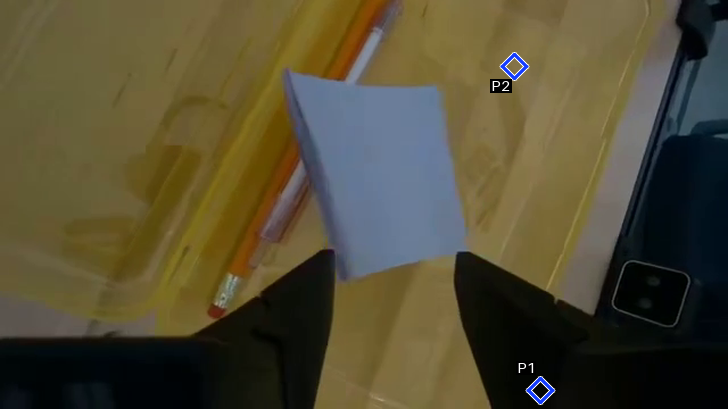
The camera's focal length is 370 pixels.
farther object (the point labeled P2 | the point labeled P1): the point labeled P2
